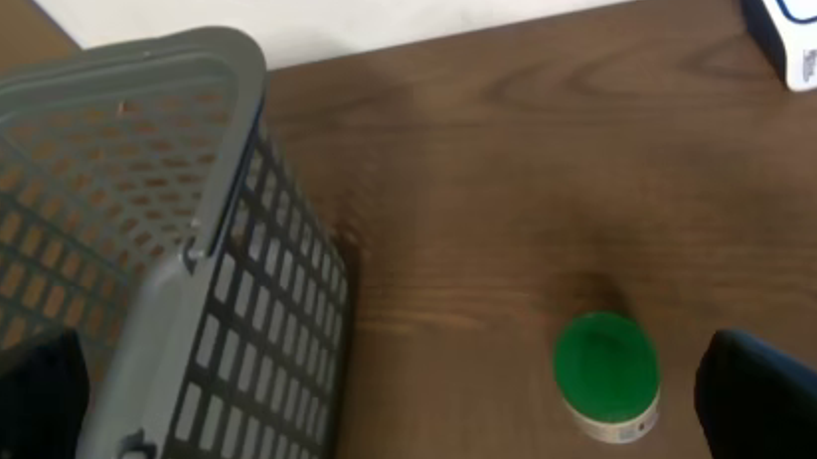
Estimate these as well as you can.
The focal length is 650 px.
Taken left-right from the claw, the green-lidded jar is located 14.2 centimetres to the right.
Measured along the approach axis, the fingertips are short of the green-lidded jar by 24.2 centimetres.
